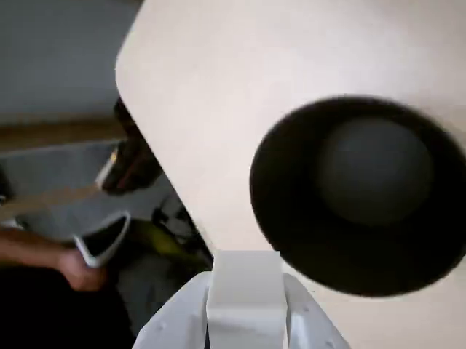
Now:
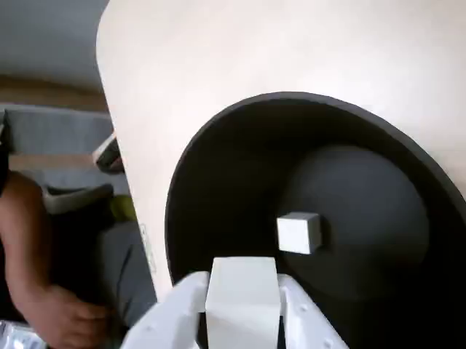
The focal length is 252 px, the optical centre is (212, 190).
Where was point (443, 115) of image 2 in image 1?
[402, 86]
